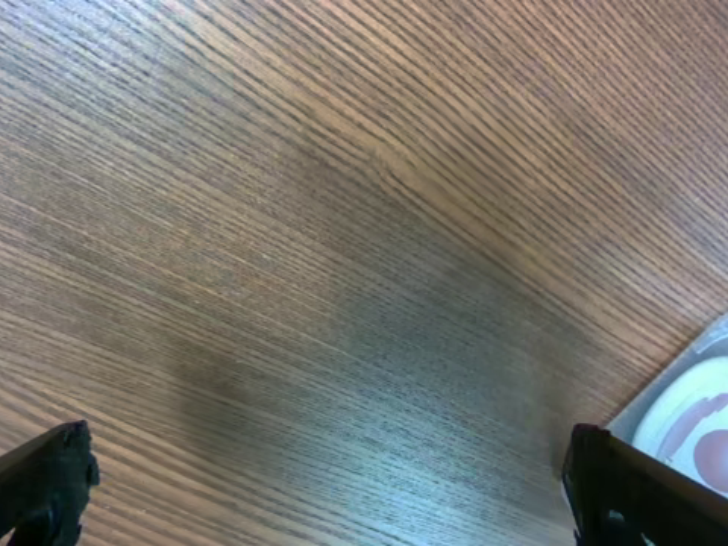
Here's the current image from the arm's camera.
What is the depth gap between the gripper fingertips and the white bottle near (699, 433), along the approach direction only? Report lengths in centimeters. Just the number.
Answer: 6.8
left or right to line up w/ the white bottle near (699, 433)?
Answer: right
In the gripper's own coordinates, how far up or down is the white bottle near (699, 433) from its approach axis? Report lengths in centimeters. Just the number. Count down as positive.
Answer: 6.2
